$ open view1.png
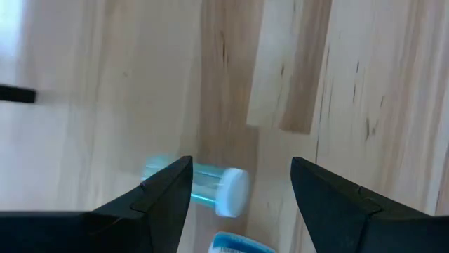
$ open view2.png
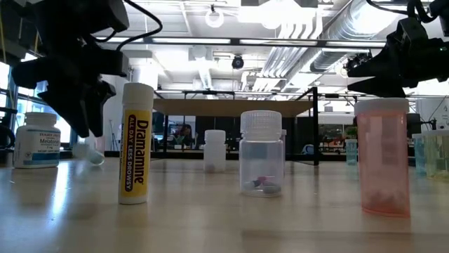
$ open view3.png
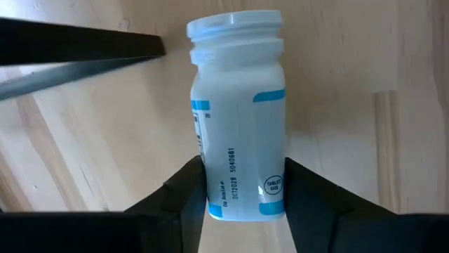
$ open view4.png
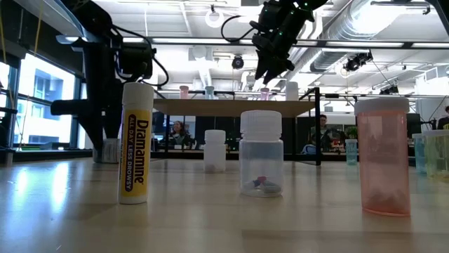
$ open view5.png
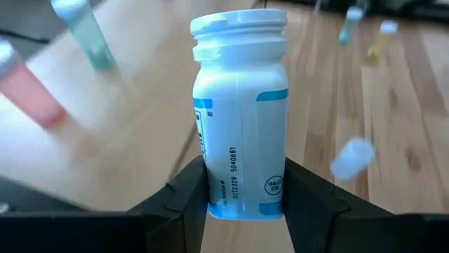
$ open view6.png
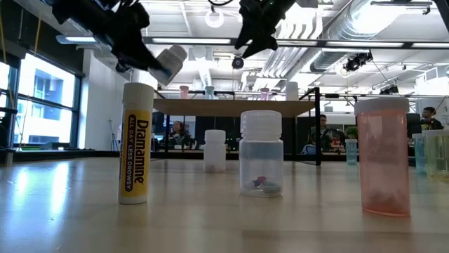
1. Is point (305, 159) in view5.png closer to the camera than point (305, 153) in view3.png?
No
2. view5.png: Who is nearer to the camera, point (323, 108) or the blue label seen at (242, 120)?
The blue label seen at (242, 120)
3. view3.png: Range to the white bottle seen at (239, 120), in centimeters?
8.2 cm
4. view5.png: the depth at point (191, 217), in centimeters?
6.7 cm
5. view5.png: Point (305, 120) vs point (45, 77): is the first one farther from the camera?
Yes
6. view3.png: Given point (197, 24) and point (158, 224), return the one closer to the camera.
Point (158, 224)
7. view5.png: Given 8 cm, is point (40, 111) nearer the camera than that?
No
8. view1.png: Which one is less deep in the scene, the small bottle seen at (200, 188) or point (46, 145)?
The small bottle seen at (200, 188)
